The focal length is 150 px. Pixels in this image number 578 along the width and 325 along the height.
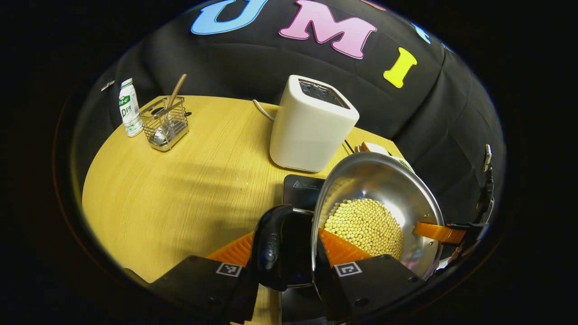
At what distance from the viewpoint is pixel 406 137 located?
2.316 ft

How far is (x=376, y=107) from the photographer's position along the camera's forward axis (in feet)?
1.97

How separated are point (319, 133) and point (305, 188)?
0.320 ft

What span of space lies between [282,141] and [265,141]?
12.3 centimetres

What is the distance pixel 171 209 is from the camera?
6.64 inches

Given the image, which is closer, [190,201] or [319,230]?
[319,230]

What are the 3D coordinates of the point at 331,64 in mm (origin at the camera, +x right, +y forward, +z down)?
(158, 437, -467)

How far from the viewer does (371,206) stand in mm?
221

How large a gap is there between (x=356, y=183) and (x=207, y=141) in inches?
12.82

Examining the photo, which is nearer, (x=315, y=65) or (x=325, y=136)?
(x=325, y=136)

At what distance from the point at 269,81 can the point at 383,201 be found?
605mm

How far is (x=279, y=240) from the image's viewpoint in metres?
0.10

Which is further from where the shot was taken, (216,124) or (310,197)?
(216,124)

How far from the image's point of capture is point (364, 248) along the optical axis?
16.1cm

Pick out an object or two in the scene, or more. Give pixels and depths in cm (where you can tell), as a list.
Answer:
- bottle [129,108]
- wooden table [180,189]: 20.0 cm
- black induction cooktop [301,189]: 21.0 cm
- white toaster [311,122]: 20.1 cm
- wire utensil basket [165,123]
- steel pot [384,180]: 22.7 cm

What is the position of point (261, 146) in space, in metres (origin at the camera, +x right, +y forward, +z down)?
(-0.072, 0.339, -0.053)

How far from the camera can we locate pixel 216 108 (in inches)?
15.75

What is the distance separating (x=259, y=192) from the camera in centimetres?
25.2
